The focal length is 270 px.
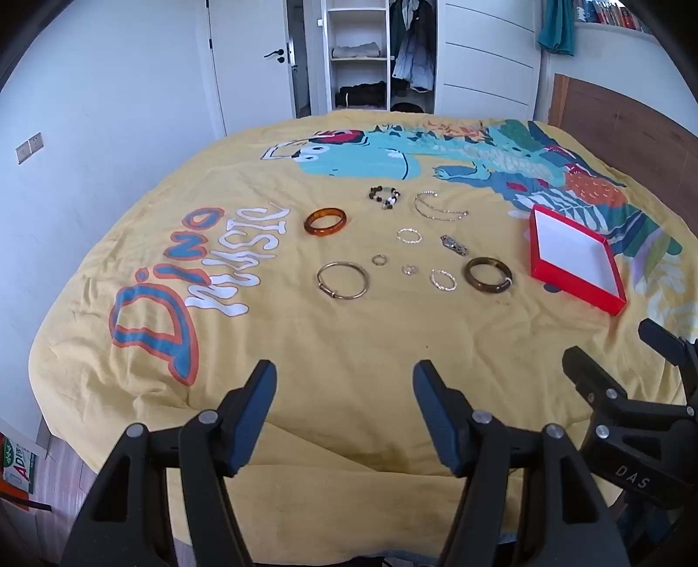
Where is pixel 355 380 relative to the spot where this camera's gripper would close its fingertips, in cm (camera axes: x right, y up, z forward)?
(1.0, -5.1, 12.6)

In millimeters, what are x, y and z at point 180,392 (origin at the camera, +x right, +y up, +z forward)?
(-184, -110, 244)

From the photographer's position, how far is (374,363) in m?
0.270

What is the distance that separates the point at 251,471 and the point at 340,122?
1180 mm

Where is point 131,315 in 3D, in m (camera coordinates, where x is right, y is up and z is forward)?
(-0.329, -0.033, 0.315)

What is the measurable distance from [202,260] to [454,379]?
399 mm

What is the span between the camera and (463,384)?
0.249 m

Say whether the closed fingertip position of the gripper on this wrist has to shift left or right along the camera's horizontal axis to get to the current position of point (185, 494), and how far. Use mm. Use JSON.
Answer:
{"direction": "left", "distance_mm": 37}

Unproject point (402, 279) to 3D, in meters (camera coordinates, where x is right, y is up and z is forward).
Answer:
(0.077, 0.020, 0.359)

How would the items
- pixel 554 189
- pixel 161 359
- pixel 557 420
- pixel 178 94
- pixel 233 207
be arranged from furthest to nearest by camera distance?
pixel 178 94, pixel 554 189, pixel 233 207, pixel 161 359, pixel 557 420

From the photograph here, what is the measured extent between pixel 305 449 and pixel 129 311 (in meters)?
0.348

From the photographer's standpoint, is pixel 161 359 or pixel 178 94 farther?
pixel 178 94

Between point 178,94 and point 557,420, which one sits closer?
point 557,420

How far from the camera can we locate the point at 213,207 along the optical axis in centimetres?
51.7

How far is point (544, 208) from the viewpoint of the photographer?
0.427 metres

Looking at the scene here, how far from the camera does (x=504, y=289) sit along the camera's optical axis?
0.335m

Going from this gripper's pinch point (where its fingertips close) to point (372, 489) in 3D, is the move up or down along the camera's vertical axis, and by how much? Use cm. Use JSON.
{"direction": "down", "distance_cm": 10.6}

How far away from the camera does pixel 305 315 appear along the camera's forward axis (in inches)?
12.38

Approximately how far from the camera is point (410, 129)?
0.881 metres

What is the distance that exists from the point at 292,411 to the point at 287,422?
0.012 metres

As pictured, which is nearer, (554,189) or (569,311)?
(569,311)

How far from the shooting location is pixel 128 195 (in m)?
1.210

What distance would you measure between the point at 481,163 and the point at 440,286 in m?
0.559

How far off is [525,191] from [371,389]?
25.61 inches

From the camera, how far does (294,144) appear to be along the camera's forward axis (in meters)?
0.802

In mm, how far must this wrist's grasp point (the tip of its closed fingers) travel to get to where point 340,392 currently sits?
132

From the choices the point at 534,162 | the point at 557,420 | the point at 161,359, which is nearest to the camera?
the point at 557,420
